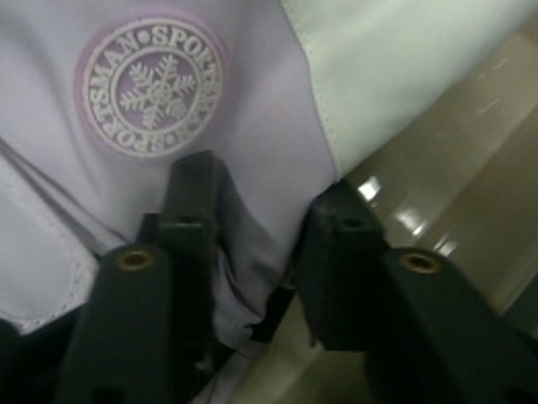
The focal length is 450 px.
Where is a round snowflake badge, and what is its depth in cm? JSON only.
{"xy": [152, 87], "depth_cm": 8.3}
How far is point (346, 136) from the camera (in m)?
0.085
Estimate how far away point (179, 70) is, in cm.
8.2
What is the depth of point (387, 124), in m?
0.087
